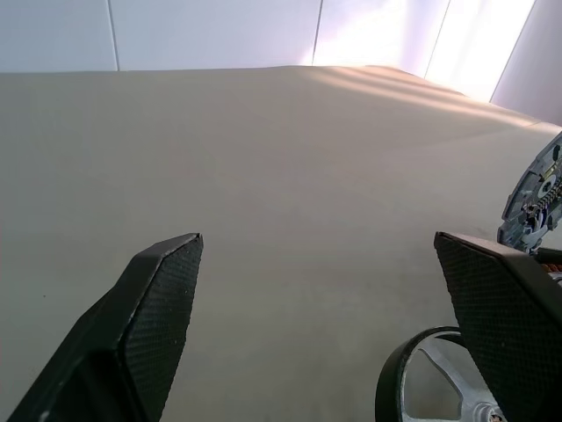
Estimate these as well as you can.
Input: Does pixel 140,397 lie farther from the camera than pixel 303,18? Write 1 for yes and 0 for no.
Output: 0
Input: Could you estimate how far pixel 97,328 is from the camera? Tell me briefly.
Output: Roughly 6.1 centimeters from the viewpoint.
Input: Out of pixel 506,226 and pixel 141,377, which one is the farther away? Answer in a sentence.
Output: Pixel 506,226 is the more distant one.
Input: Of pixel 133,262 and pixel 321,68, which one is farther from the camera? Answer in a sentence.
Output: Pixel 321,68 is the farther one.
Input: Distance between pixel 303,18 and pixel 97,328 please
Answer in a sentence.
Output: That's roughly 73.3 centimeters.
